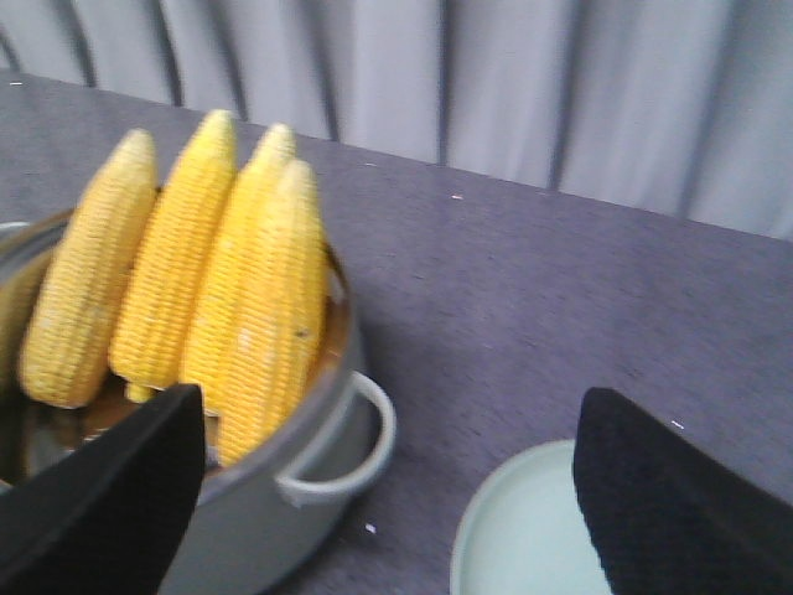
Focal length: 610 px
Operator: Relative to the point where the closed fingertips meet, find the position of the corn along the camera axes x right, y down, z forward. Give the answer in inches.
Robot: [-7.9, 0.3, 10.1]
